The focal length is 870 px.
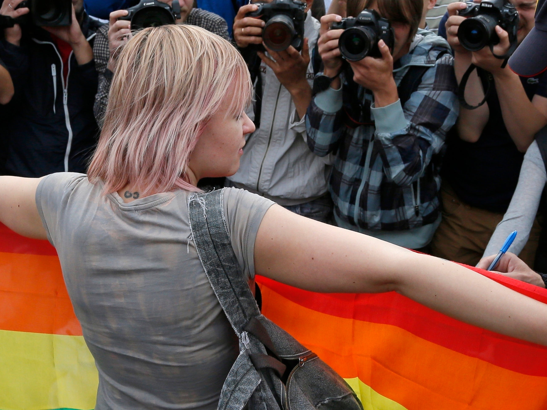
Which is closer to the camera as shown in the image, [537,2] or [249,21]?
[537,2]

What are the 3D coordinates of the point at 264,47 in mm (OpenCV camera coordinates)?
(-40, -649, 3676)

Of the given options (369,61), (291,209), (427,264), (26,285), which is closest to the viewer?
(427,264)

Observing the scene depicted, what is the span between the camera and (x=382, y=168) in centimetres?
347

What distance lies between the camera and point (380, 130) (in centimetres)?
337

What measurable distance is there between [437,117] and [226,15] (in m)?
1.85

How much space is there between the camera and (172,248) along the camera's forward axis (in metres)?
1.84

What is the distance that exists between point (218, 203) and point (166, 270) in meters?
0.18

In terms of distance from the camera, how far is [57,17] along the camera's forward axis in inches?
169

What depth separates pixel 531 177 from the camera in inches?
131

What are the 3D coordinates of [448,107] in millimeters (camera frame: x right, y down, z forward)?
(692, -381, 3508)

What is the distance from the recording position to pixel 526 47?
2.46 m

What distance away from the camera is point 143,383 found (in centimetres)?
197

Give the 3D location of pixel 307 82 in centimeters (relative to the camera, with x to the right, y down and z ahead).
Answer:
(14, -51, 374)

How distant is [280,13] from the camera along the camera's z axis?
3.58 metres

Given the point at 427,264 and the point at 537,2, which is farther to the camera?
the point at 537,2

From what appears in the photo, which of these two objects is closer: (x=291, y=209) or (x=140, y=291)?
(x=140, y=291)

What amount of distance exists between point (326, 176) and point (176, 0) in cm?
122

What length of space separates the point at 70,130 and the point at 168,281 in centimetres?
275

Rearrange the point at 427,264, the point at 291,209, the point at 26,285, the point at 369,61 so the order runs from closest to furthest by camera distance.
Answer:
the point at 427,264 < the point at 26,285 < the point at 369,61 < the point at 291,209

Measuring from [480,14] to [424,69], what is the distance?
318 mm

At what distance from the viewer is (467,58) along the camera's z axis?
3.61 metres

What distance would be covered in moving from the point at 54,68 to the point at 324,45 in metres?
1.64
